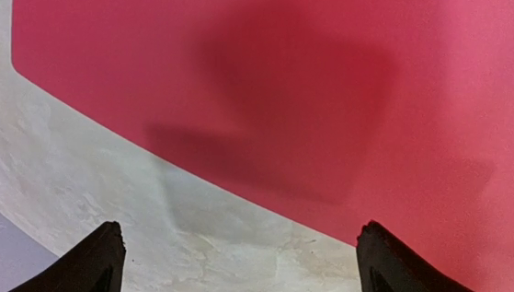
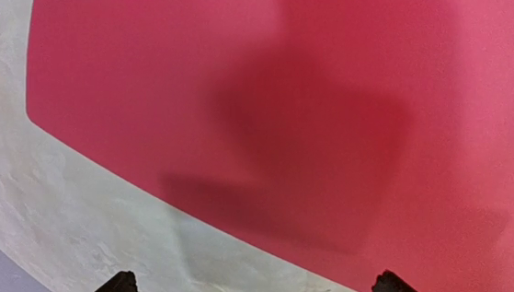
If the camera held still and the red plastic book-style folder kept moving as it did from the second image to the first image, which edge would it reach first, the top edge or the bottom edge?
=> the top edge
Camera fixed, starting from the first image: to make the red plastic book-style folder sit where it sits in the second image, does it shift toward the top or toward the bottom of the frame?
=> toward the bottom
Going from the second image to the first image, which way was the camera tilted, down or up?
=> down
